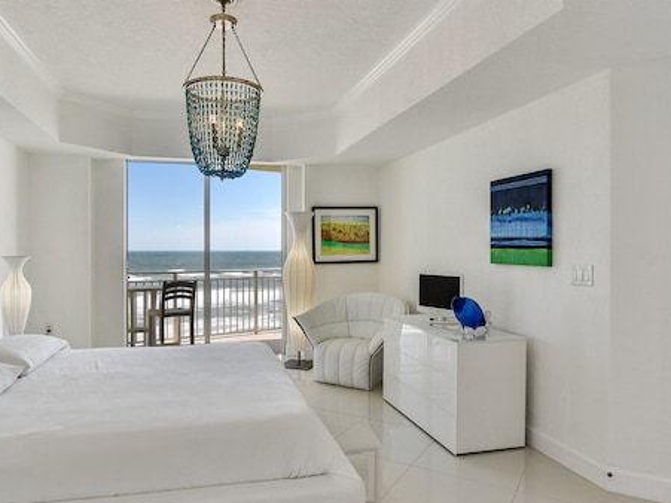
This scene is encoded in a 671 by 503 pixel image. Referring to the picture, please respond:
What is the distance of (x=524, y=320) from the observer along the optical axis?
3444mm

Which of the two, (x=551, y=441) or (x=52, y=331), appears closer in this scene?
(x=551, y=441)

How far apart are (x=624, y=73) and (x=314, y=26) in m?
1.76

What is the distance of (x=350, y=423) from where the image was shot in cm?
369

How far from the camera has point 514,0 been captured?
2.36 meters

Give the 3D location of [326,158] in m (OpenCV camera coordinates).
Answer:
(-0.11, -1.00, 5.31)

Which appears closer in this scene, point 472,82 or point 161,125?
point 472,82

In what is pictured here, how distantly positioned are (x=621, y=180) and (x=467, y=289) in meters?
1.58

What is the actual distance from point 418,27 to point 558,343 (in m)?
2.15

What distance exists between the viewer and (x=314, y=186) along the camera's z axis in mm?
5686

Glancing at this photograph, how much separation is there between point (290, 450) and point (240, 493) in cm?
27

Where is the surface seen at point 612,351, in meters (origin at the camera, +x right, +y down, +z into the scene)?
(1.51, 0.56, 2.76)

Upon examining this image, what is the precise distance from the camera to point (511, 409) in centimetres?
326

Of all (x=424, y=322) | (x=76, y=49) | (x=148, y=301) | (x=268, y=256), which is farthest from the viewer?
(x=268, y=256)

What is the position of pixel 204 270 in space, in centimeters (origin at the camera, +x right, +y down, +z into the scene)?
(-156, 22, 564)

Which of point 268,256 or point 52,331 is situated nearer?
point 52,331

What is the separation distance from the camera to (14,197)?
4349 millimetres

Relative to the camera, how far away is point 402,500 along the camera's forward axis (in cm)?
254

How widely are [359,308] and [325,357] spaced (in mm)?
704

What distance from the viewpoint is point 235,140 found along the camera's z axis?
2.77 m

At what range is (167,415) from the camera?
6.84 feet

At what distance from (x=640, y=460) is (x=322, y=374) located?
107 inches

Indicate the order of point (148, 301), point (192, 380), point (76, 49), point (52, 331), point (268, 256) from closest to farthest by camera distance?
point (192, 380) → point (76, 49) → point (52, 331) → point (148, 301) → point (268, 256)
